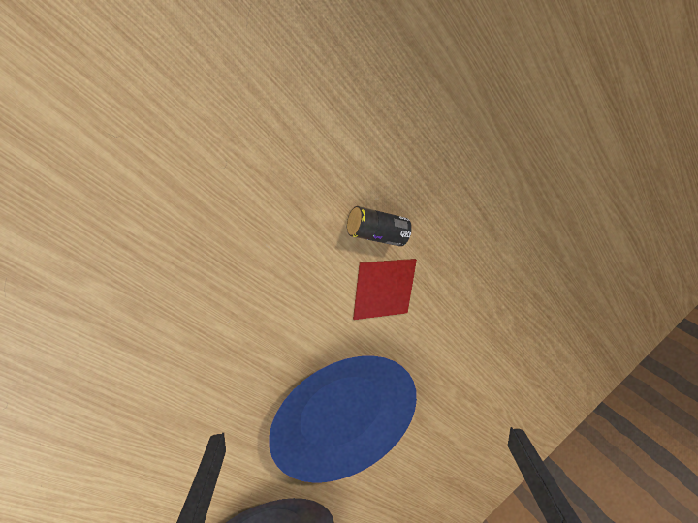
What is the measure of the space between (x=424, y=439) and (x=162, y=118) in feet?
1.486

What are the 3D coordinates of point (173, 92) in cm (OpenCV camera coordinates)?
(-11.6, -11.2, 29.3)

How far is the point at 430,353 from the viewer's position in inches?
19.10

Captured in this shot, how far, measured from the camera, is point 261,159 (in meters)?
0.332

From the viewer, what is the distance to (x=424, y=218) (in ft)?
1.345

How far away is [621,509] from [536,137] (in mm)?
614

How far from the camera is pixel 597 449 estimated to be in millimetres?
747

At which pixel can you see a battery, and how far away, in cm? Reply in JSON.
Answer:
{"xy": [378, 227], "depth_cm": 36.5}

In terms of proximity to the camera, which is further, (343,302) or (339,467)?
(339,467)

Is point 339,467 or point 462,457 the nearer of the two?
point 339,467

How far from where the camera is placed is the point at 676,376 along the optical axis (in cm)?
73.5

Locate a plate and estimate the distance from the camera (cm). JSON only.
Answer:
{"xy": [342, 418], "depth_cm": 46.9}

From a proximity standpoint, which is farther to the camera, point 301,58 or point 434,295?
point 434,295

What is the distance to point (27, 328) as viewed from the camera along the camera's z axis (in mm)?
318

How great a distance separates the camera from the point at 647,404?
2.424ft

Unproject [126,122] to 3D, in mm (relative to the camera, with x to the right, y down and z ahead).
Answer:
(-146, -91, 290)

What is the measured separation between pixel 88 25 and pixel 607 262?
0.561 meters

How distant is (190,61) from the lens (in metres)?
0.290

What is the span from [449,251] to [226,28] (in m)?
0.272

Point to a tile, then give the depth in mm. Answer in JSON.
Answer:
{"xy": [384, 288], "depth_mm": 422}
